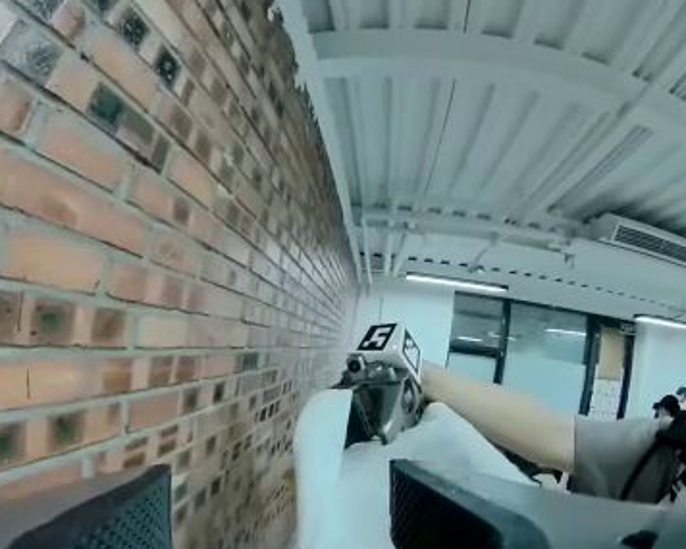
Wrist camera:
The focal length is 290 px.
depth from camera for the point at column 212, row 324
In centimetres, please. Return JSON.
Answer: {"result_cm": 50.0}
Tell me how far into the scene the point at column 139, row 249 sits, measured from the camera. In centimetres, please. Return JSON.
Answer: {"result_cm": 31.2}
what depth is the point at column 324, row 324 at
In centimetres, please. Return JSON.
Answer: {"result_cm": 172.8}
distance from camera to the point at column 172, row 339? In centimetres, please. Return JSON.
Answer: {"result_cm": 38.3}
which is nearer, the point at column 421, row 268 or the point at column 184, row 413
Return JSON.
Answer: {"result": "point at column 184, row 413"}
